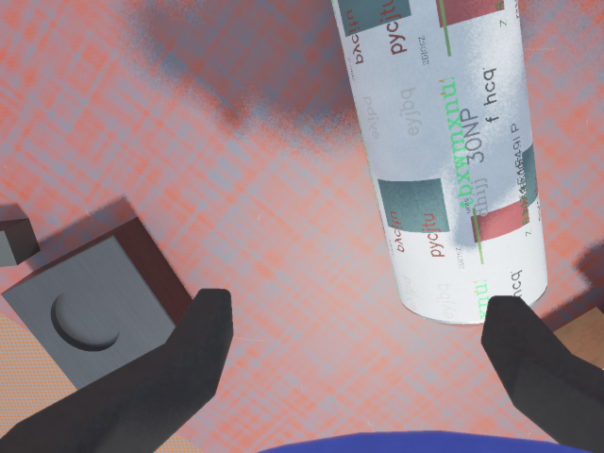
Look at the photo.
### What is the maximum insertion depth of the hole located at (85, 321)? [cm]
0.4

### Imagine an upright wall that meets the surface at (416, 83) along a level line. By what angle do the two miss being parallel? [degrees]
69

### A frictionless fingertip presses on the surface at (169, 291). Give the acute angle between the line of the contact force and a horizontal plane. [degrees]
0

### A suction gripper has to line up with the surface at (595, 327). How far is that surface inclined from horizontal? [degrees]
90

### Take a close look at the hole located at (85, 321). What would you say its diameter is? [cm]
3.2

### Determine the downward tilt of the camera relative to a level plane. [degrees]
69

